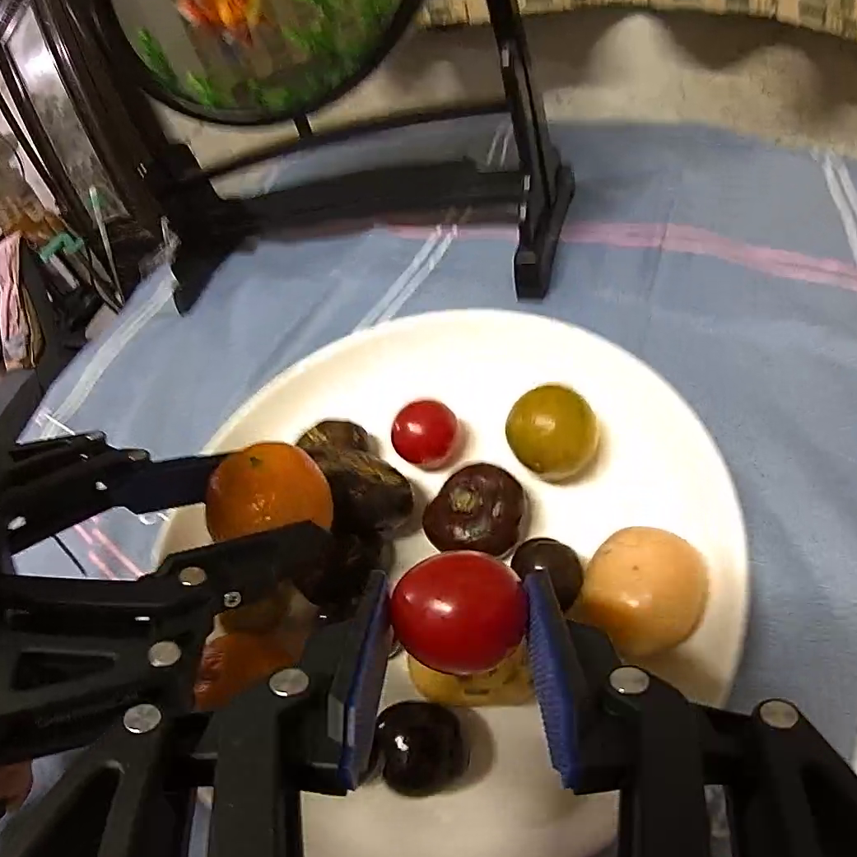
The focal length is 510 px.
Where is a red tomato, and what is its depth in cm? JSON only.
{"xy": [460, 605], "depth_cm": 10.8}
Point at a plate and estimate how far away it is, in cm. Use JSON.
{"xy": [506, 828], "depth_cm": 13.5}
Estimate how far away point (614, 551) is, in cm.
16.3
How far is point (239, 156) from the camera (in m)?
0.346
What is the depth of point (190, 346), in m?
0.368
